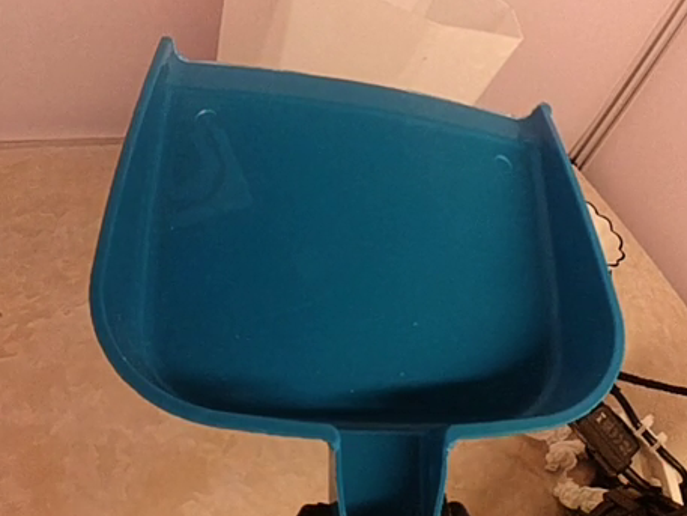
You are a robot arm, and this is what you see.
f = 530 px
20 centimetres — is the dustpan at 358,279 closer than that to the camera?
yes

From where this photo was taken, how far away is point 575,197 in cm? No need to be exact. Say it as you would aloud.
fourteen centimetres

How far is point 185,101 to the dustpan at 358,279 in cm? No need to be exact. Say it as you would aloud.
seven centimetres

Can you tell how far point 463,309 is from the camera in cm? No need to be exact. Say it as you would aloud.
thirteen centimetres

